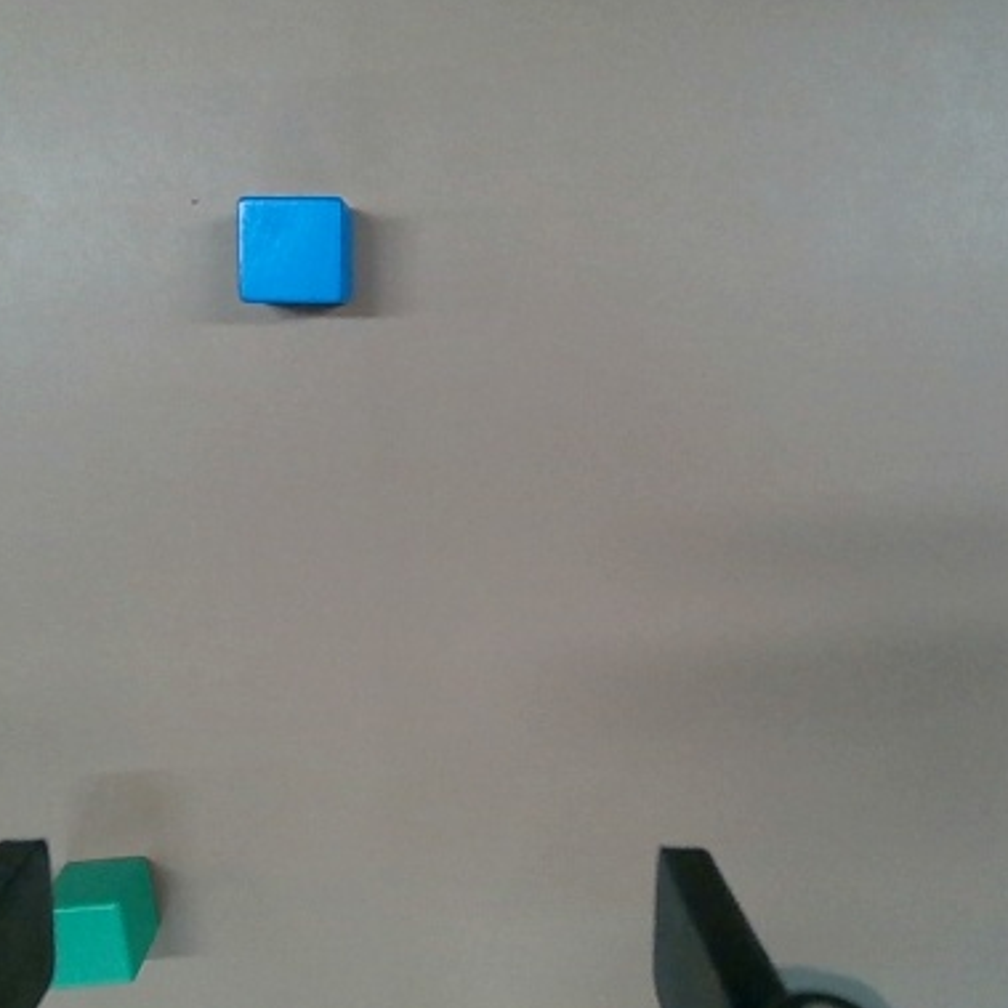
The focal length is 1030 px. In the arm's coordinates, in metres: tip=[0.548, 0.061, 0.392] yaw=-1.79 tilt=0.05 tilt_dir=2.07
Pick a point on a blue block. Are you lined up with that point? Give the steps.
Blue block: pixel (296, 253)
Where the gripper would land: (431, 501)
Gap right in the picture ≈ -0.061 m
Gap up in the picture ≈ 0.126 m
Picture right, in the arm's axes = (cos(yaw), sin(yaw)) = (cos(-1.79), sin(-1.79)) = (-0.217, -0.976)
Picture up, in the arm's axes = (-sin(yaw), cos(yaw)) = (0.976, -0.217)
Move = gap right * picture right + gap up * picture up = -0.061 * (-0.217, -0.976) + 0.126 * (0.976, -0.217) = (0.136, 0.032) m
Target = tip + move = (0.548, 0.061) + (0.136, 0.032) = (0.684, 0.093) m
Length of the move = sqrt(0.136^2 + 0.032^2) = 0.140 m
Lined up (within 0.02 m)? 0.140 >= 0.02, so no
